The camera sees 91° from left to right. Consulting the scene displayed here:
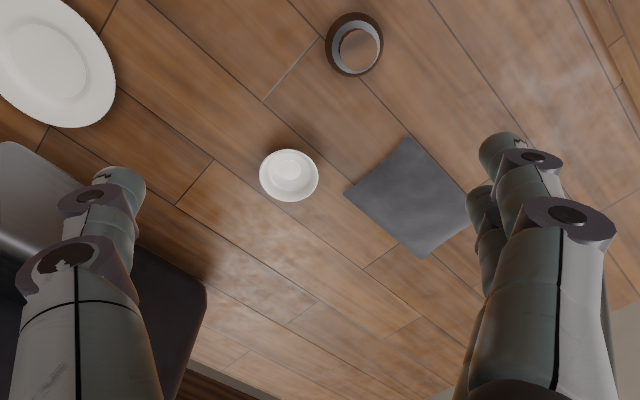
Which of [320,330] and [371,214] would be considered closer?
[371,214]

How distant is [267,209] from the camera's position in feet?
1.792

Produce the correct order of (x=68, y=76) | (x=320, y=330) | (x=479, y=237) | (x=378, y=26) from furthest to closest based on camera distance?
(x=320, y=330), (x=68, y=76), (x=378, y=26), (x=479, y=237)

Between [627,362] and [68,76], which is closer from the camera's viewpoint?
[68,76]

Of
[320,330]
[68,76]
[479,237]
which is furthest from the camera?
[320,330]

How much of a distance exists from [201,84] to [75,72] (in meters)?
0.163

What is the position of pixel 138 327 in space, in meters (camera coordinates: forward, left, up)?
(0.067, 0.038, -0.027)

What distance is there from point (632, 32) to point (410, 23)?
4.686ft

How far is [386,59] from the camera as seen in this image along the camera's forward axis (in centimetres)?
42.2

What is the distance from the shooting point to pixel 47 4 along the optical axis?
14.70 inches

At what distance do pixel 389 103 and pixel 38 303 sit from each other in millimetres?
449

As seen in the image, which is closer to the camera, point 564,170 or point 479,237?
point 479,237

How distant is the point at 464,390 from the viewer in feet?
0.213

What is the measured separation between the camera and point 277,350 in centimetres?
76.3

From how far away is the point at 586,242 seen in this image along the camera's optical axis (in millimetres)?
63

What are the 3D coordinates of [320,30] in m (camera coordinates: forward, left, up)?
(0.403, -0.001, 0.216)

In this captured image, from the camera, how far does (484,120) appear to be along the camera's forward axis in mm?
469

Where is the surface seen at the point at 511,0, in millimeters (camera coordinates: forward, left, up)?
(389, -236, 246)

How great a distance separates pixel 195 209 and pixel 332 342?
0.453m

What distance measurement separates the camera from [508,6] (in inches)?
15.44

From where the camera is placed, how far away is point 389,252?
60.3 centimetres

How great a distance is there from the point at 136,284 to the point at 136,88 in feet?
0.956

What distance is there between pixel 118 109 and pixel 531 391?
0.541 metres
